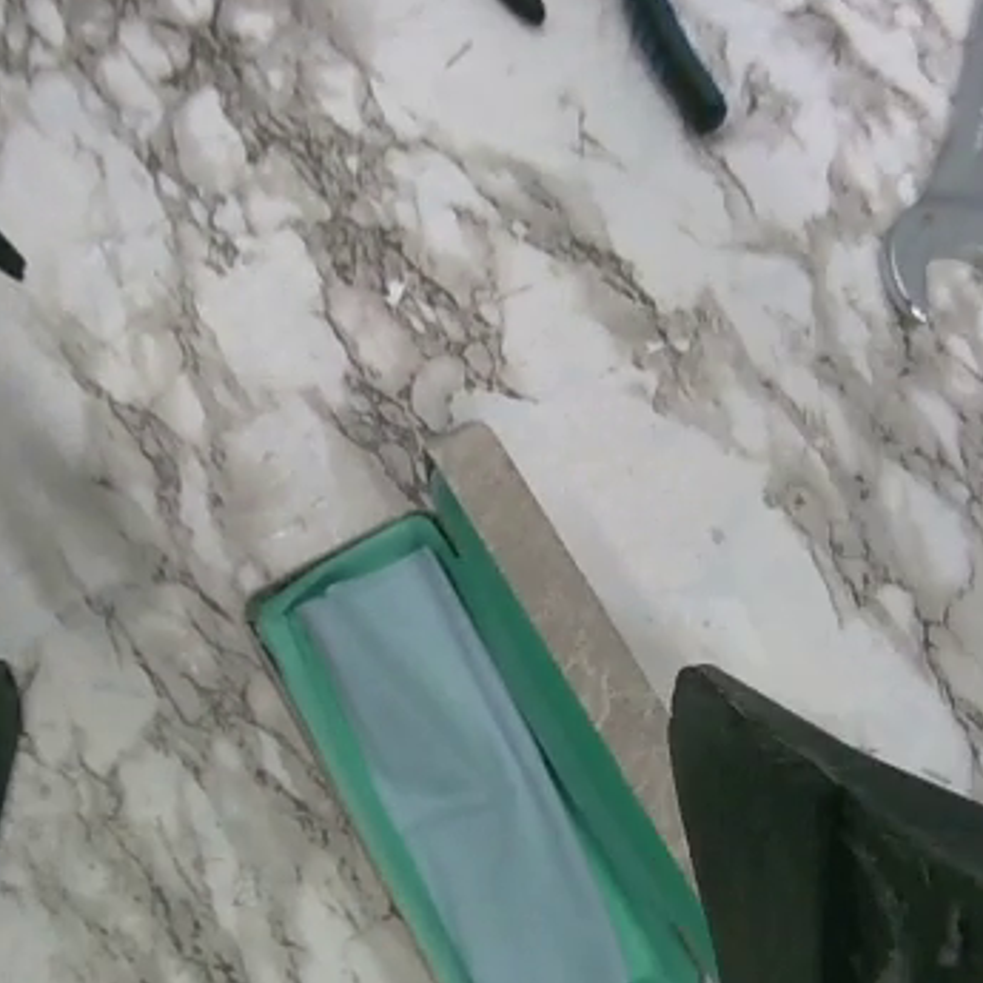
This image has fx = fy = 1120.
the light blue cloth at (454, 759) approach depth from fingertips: 8 cm
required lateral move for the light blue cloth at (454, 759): right
